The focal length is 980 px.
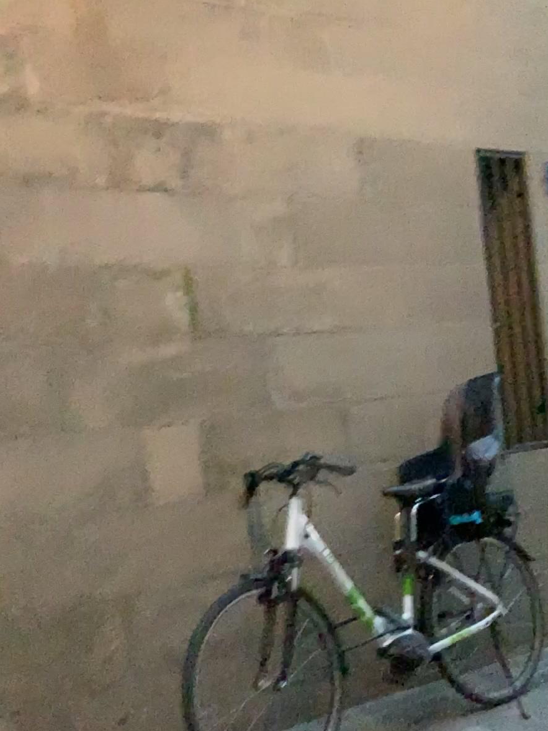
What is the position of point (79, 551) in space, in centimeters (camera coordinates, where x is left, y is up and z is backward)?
(67, -64, -335)

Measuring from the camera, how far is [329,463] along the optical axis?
3.95 metres

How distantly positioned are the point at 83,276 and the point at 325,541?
142 centimetres

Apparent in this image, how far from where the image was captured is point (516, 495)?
4.72 m

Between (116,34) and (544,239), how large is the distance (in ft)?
7.76

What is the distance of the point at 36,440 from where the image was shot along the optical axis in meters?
3.31

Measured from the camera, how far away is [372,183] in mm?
4314

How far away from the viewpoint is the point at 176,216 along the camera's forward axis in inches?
147

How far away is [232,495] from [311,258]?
1.04 meters

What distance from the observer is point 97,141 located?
3566 mm

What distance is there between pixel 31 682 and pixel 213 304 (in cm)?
151

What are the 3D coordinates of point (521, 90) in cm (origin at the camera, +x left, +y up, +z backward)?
(-122, 135, -491)

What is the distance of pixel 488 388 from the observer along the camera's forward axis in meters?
4.44

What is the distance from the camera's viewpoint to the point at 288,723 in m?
3.75

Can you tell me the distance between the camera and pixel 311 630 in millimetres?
3859

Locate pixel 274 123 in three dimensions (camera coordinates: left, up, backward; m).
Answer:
(0.00, 0.98, -4.04)
